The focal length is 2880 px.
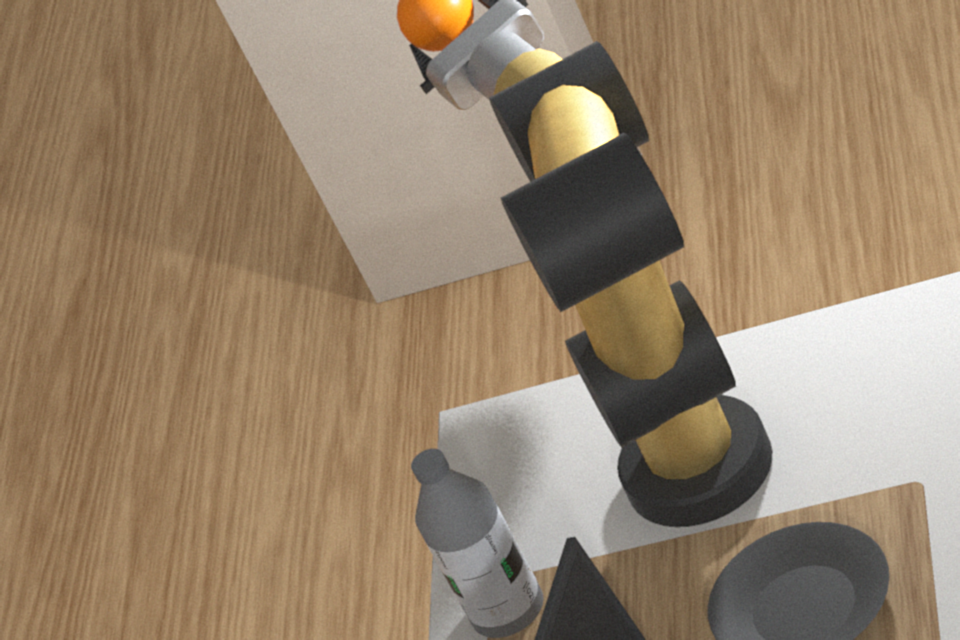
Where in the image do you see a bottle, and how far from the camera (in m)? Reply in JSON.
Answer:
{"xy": [474, 548], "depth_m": 2.445}

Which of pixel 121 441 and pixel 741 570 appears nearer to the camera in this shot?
pixel 741 570

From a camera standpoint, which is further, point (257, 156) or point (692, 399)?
point (257, 156)

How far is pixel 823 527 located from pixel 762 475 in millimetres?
105

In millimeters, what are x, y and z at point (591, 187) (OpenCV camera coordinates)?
(88, -105, 2274)

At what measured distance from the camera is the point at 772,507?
8.230 ft

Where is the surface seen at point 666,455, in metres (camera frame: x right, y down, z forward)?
(0.163, 0.118, 2.509)

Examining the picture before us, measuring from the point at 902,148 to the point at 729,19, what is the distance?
46.1cm

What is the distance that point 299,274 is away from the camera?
161.17 inches

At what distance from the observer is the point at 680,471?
2.518 meters

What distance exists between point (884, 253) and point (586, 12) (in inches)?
32.73

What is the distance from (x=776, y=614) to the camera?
240.8 cm

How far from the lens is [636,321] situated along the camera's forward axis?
7.775 feet

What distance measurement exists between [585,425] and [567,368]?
104.8cm

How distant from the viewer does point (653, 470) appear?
2540mm

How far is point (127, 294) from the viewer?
4.215 metres

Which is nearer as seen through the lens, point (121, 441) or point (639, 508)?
point (639, 508)

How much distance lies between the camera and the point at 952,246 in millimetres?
3622
